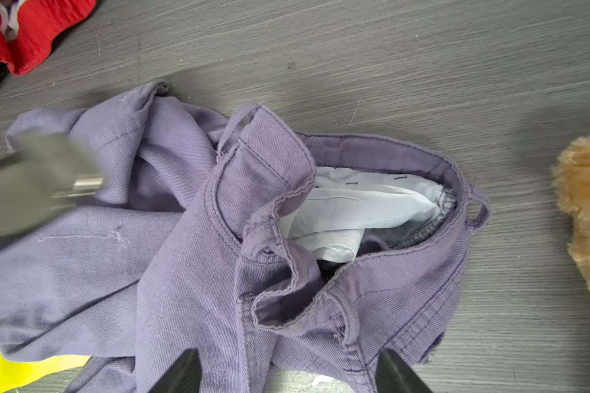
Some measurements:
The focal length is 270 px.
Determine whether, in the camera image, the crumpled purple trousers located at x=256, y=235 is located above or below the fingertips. above
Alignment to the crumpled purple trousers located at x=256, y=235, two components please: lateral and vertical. 23 millimeters to the left, then 5 millimeters up
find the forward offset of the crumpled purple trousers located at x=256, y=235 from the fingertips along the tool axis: about 70 millimeters
